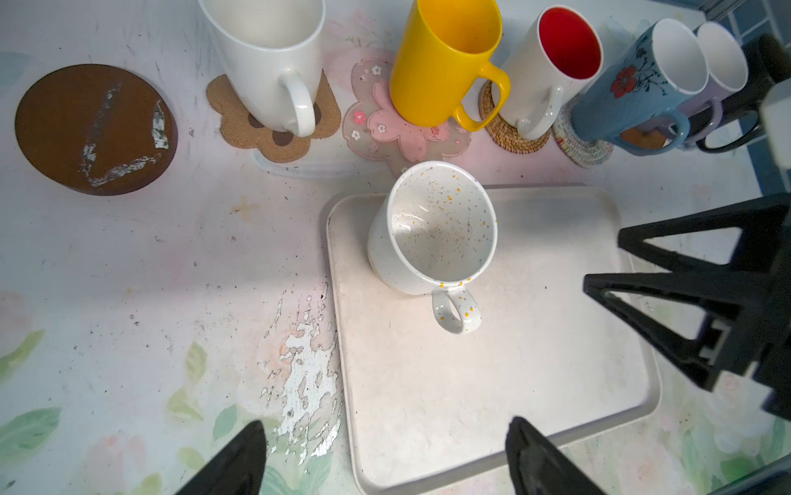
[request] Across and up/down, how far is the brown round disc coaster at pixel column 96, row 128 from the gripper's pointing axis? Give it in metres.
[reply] Left 0.244 m, up 0.078 m
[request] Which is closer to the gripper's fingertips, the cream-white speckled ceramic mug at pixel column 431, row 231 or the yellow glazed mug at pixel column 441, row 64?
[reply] The cream-white speckled ceramic mug
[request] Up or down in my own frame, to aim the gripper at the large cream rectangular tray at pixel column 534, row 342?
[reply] Down
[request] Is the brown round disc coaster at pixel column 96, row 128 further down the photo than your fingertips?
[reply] No
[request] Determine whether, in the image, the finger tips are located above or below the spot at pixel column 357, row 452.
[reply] Above
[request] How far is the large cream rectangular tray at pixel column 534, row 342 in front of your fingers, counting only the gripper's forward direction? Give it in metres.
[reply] 0.180 m
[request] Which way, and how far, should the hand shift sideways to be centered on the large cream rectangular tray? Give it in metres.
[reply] Right 0.168 m
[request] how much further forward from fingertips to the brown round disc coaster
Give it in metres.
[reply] 0.193 m
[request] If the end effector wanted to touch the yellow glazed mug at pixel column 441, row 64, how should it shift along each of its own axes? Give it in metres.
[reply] Right 0.048 m, up 0.123 m, forward 0.228 m
